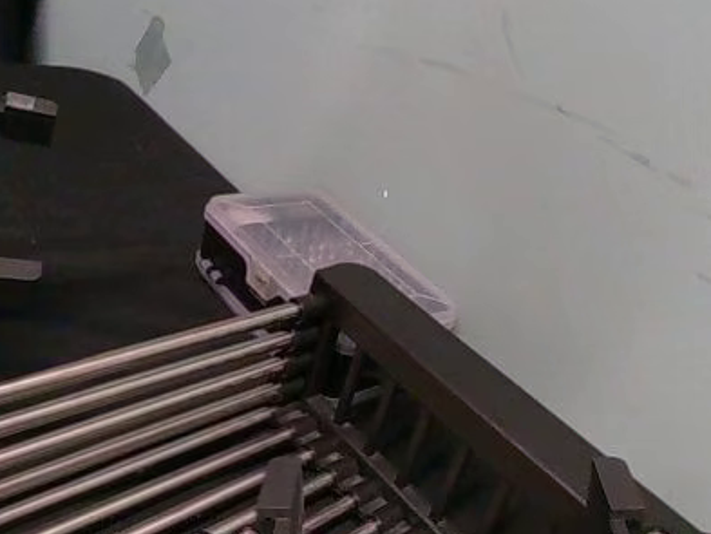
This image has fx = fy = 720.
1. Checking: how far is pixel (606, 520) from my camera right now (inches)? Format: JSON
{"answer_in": 6.4}
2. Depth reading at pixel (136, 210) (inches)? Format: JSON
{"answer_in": 21.0}
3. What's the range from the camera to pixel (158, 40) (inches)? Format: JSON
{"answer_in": 27.1}
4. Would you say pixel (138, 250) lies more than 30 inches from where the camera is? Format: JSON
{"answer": false}
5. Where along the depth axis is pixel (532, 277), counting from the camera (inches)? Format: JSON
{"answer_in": 15.2}
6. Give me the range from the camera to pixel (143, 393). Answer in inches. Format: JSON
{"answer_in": 12.0}
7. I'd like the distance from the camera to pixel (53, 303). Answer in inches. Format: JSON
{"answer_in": 16.5}
